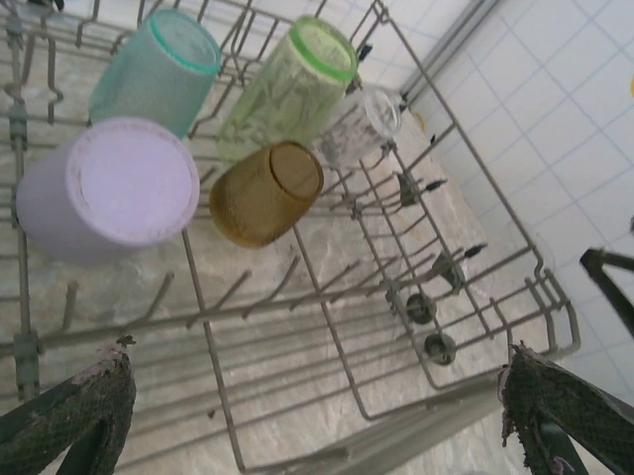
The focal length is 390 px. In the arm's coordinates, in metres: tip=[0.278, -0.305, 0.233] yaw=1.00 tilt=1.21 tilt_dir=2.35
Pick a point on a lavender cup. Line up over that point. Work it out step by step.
Lavender cup: at (109, 188)
Where the gripper would land: below the picture
Error right in the picture ≈ -0.068 m
Error up in the picture ≈ 0.092 m
Picture right, in the arm's axes = (cos(yaw), sin(yaw)) = (cos(1.00), sin(1.00)) = (0.540, 0.841)
Picture up, in the arm's axes = (-sin(yaw), cos(yaw)) = (-0.841, 0.540)
Move = error right * picture right + error up * picture up = -0.068 * (0.540, 0.841) + 0.092 * (-0.841, 0.540) = (-0.114, -0.008) m
Goal = tip + move = (0.278, -0.305) + (-0.114, -0.008) = (0.164, -0.313) m
Length of the move = sqrt((-0.114)^2 + (-0.008)^2) = 0.114 m
Lined up already (within 0.02 m)? 0.114 >= 0.02, so no
